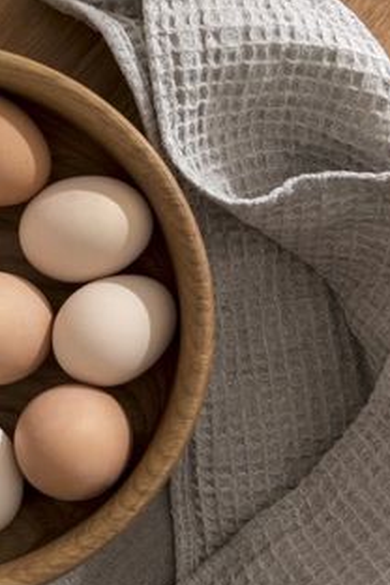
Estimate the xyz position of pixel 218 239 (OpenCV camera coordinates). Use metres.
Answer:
(0.01, -0.03, 0.67)

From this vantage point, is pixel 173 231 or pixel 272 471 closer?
pixel 173 231

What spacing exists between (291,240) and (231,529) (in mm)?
147

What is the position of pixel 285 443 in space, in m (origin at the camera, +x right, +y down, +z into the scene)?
(0.04, 0.07, 0.68)

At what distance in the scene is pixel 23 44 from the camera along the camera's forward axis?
66 centimetres

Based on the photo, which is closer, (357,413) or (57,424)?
(57,424)

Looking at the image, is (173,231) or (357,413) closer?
(173,231)

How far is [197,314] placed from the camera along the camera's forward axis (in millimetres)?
575

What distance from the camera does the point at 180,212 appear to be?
0.58m

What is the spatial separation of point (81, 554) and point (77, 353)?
3.4 inches

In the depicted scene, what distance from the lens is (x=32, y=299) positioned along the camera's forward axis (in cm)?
61

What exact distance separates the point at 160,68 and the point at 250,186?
0.24 feet

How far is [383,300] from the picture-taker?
0.67 meters

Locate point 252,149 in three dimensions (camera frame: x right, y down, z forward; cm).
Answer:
(3, -7, 66)

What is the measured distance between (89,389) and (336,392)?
142 millimetres

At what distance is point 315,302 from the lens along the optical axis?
0.69 metres

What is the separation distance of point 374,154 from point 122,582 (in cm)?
25

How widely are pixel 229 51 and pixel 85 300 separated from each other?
0.43 ft

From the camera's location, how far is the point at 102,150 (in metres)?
0.62

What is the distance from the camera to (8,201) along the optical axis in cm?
61

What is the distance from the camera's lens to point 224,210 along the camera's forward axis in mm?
667
